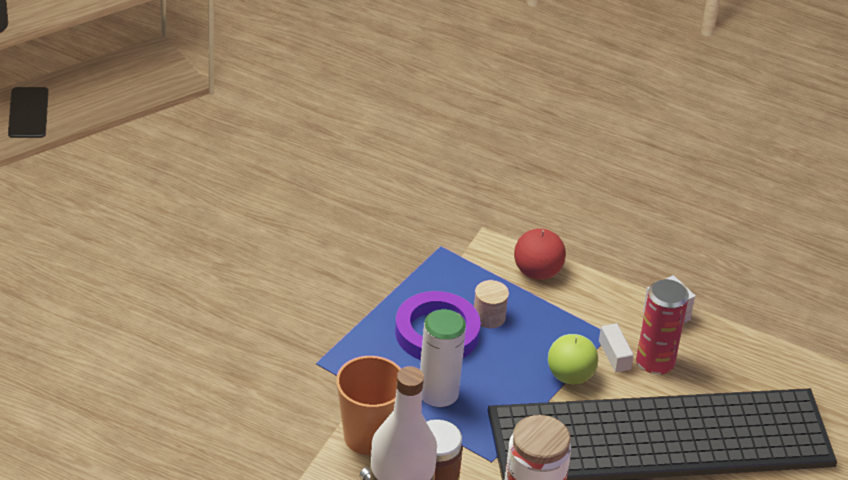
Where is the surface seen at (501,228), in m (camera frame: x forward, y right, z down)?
(4.146, 0.148, -0.022)

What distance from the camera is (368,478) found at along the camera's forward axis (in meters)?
2.708

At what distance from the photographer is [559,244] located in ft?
9.784

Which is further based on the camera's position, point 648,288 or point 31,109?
point 31,109

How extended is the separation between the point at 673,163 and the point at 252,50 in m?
0.905

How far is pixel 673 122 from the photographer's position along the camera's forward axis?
173.83 inches

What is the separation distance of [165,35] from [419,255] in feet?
2.662

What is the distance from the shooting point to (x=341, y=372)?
8.915 feet

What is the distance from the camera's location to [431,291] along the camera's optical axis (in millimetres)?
2944

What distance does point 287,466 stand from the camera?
3672 millimetres

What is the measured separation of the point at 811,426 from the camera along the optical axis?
2813 millimetres

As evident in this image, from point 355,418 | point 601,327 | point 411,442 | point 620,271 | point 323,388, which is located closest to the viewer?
point 411,442

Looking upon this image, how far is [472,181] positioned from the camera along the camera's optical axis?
4242mm

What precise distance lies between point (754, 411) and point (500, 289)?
0.376 metres

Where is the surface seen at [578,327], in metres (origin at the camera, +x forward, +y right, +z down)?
(2.945, 0.210, 0.119)

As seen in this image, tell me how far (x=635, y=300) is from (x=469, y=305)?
0.240 meters

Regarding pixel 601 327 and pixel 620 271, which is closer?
pixel 601 327

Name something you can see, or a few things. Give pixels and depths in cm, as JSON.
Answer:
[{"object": "cylinder", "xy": [491, 303], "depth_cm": 290.1}]
